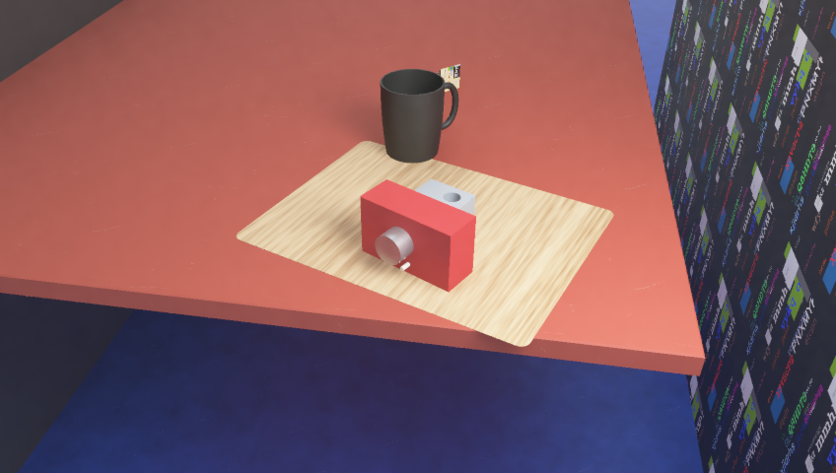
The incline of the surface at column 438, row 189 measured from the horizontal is 0 degrees.
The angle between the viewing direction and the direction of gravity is 55 degrees.
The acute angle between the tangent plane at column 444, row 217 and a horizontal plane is 0 degrees.
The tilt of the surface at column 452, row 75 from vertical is 0 degrees.
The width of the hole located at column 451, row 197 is 23 mm.
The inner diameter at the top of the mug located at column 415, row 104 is 87 mm.
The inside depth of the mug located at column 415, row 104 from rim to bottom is 105 mm.
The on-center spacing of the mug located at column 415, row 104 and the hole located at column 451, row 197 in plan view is 181 mm.
